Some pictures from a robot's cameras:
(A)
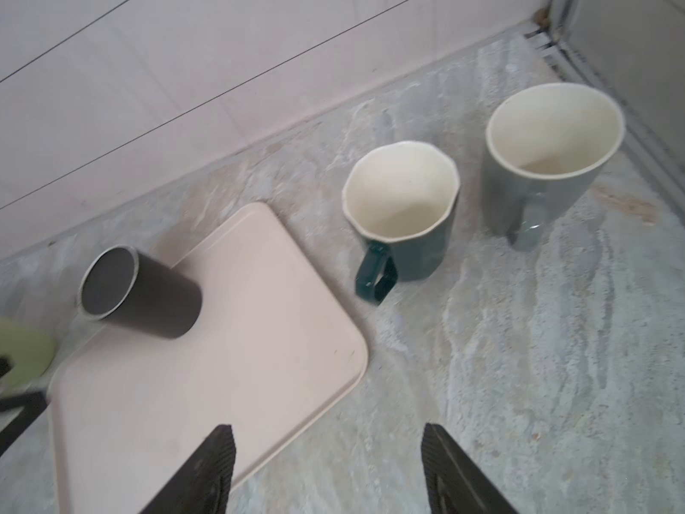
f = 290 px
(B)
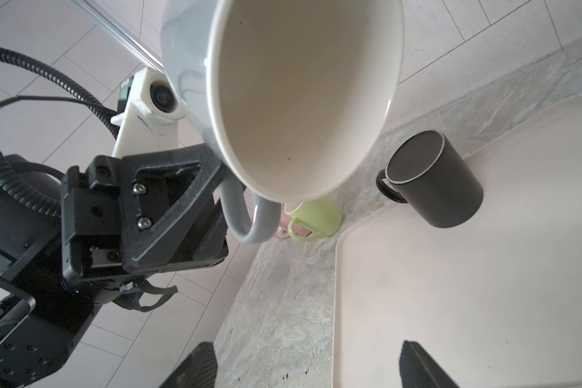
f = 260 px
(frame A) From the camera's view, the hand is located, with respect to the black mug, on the right.
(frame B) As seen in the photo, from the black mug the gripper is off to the left.
